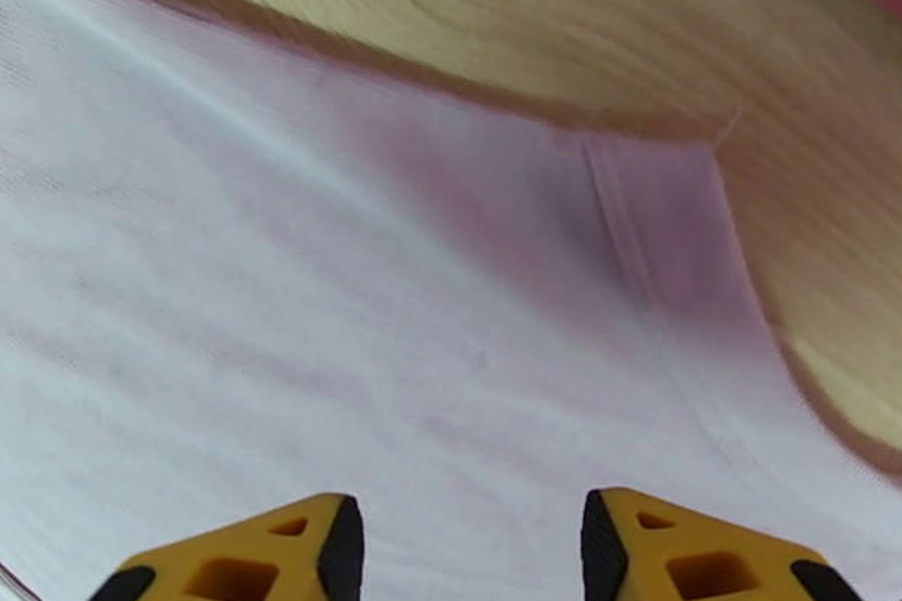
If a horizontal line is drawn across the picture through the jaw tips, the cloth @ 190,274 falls above it.
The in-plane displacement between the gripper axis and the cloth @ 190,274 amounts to 3 inches to the left and 0 inches up.
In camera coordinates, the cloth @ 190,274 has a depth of 6 inches.
